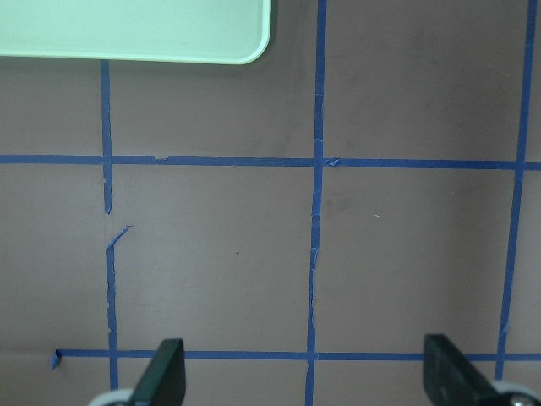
Which of these is closer to the viewer: point <439, 381> or point <37, 222>?
point <439, 381>
Tell me the distance between point <451, 170> and point <325, 177>. [inches] No need to be exact.
6
Depth estimate for point <451, 170>, please. [inches] No need to be exact.
18
Can you measure point <37, 222> to point <439, 381> (inches)? No need to be exact.
18
